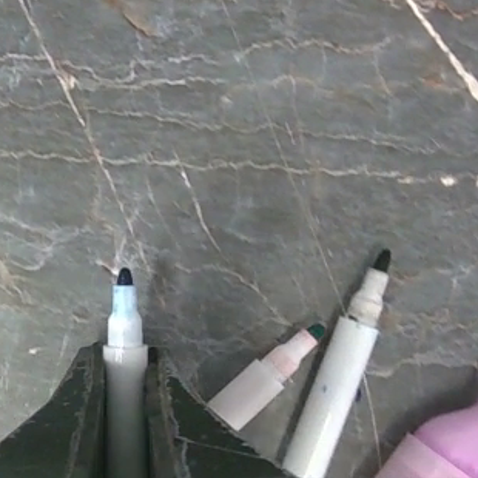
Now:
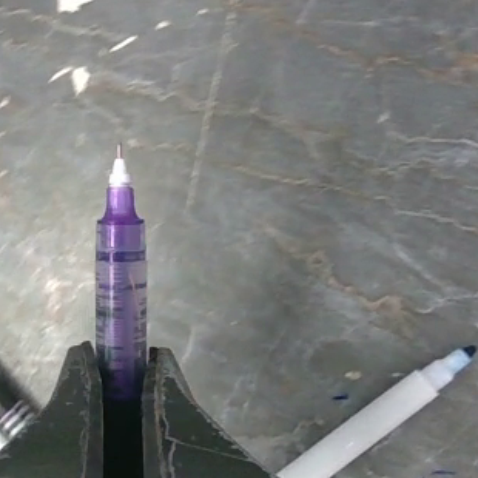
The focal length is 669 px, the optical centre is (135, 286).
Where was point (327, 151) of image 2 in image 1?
out of view
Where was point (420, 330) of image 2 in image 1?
[39, 291]
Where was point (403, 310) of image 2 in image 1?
[12, 274]
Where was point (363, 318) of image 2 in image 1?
out of view
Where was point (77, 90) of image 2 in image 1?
out of view
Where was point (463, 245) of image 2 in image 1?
[50, 177]
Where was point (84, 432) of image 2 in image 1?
on the gripper
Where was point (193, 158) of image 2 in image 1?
out of view
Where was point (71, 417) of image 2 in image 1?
on the gripper
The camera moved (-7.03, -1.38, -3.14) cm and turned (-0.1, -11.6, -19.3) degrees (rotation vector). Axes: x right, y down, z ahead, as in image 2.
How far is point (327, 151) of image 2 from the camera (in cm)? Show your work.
In image 1: out of view, so can't triangulate
Estimated depth ≈ 19.2 cm
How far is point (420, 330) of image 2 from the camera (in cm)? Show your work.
In image 1: (39, 291)
Lens distortion: small
Corrected for the turn = (39, 291) rotated by (0.1, 11.6, 19.3) degrees = (177, 281)
Disparity in x = 177 − 420 = -243 px
Pixels from centre = 177 − 135 = 42 px
Depth = (focal length × move right − pixels from centre × move ahead) ÷ disparity = (669 × (-7.03) − 42 × (-3.14)) ÷ (-243) = (-4703.07 − (-131.88)) ÷ (-243) = -4571.19 ÷ (-243) = 18.8 cm
